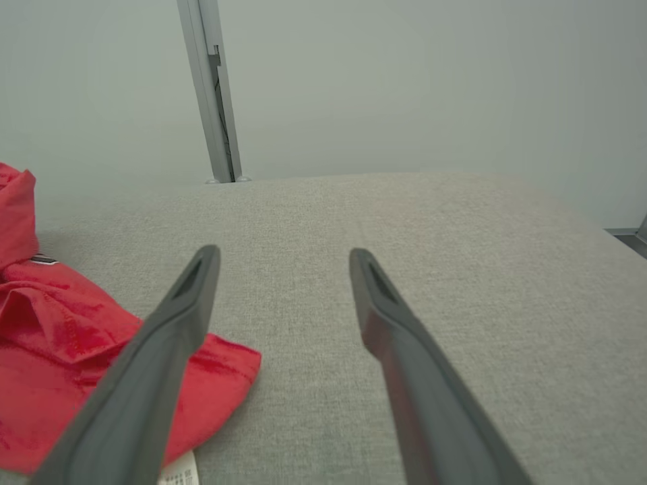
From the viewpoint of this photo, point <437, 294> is 24.1 cm away.
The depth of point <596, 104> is 67.3 cm.
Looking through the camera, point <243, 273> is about 25.1 cm away.
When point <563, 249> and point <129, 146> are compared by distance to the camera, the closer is point <563, 249>.
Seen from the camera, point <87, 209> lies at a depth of 34.8 cm.
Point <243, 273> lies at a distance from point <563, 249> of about 26.5 cm.
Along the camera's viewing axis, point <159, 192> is 38.8 cm out.
